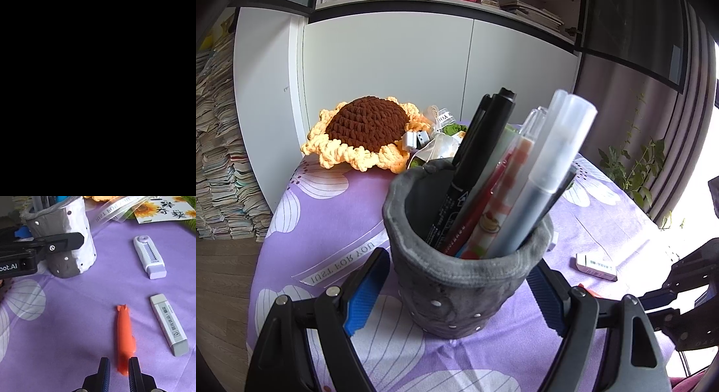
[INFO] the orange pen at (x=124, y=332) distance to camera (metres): 0.144
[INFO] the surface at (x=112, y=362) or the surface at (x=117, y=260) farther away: surface at (x=117, y=260)
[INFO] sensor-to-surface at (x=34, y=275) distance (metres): 0.234
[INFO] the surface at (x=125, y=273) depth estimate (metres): 0.198
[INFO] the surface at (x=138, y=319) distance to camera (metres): 0.158
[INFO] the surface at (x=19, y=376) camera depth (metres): 0.147
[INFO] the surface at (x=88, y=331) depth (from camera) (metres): 0.162
